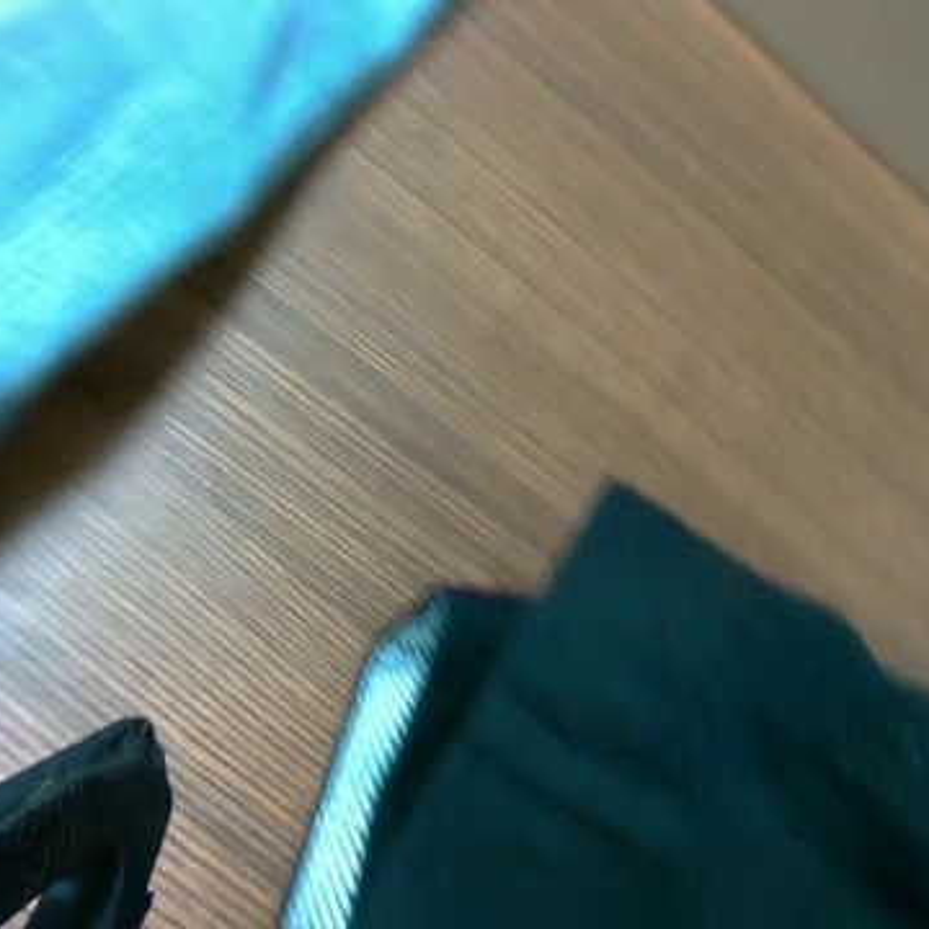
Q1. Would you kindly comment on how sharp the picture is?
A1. Blurry and soft overall

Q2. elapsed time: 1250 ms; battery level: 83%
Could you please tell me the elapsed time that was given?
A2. The elapsed time given is 1250 ms.

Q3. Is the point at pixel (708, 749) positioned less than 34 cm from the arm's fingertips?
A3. Yes

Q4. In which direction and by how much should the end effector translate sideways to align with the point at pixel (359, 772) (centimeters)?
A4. Left 4.7 cm

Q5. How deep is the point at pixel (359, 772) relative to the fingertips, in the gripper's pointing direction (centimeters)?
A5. 6.4 cm

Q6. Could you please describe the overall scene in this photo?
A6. A brown surface with a wood-grain pattern runs diagonally across the view. Bright blue fabric lies at the upper left, and a dark teal, cloth-like item with a shiny pale edge fills the lower right. A dark object pokes in at the lower left corner.

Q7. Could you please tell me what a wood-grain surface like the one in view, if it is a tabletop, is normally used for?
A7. A tabletop is normally used for holding things or working on.

